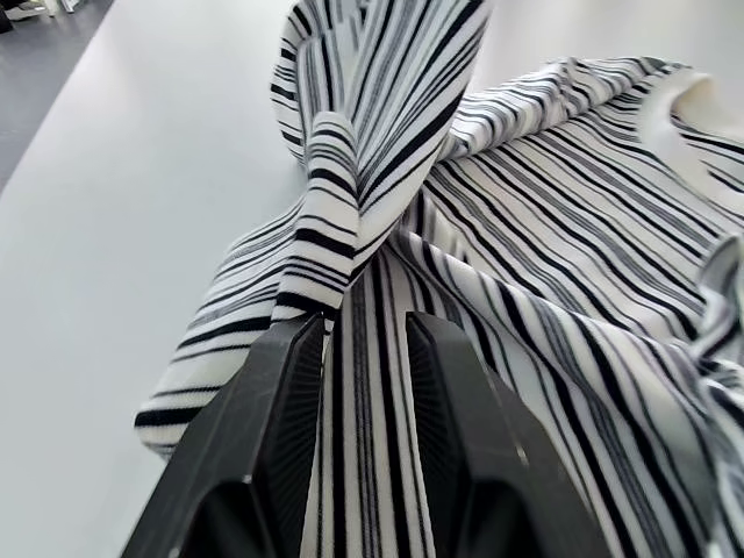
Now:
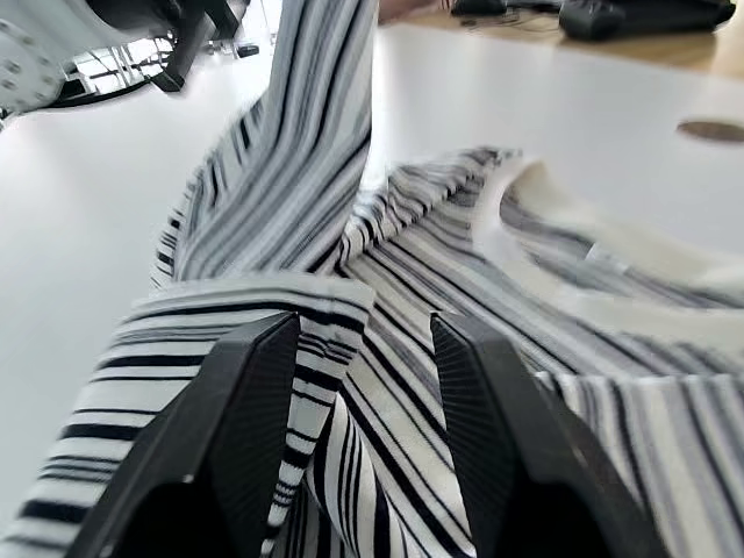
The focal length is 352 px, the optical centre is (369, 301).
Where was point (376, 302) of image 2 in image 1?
[542, 178]
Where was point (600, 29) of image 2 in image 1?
out of view
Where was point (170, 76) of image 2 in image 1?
out of view
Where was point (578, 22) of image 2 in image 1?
out of view
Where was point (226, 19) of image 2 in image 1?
out of view
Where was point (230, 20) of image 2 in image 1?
out of view
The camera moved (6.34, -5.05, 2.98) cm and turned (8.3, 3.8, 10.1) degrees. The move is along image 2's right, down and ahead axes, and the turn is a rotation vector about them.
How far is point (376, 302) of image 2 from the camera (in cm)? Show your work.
Same point in image 1: (542, 178)
Lens distortion: small
Corrected for the turn = (542, 178) rotated by (-8.3, -3.8, -10.1) degrees = (489, 211)
Shift in x = 489 - 376 = 113 px
Pixels from centre = 489 - 369 = 120 px
Depth = (focal length × move right - pixels from centre × move ahead) / shift = (352 × 6.34 - 120 × 2.98) / 113 = (2231.68 - 357.6) / 113 = 1874.08 / 113 = 16.6 cm
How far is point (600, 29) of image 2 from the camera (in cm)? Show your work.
Same point in image 1: out of view, so can't triangulate
Estimated depth ≈ 43.1 cm
